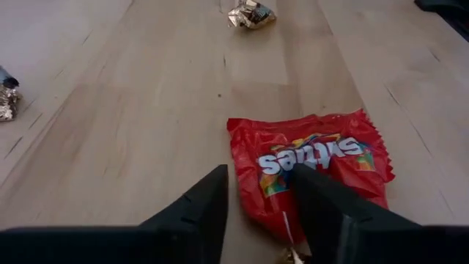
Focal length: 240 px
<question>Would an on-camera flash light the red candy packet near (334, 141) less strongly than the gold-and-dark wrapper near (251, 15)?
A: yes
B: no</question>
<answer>B</answer>
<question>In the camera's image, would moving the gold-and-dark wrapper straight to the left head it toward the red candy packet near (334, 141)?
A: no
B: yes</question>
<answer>A</answer>
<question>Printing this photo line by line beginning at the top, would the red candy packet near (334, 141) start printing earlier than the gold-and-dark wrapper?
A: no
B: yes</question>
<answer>A</answer>
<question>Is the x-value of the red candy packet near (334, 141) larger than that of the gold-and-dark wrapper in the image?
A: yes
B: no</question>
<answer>A</answer>
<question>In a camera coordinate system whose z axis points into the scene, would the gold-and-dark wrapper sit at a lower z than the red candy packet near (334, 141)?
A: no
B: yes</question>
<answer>A</answer>
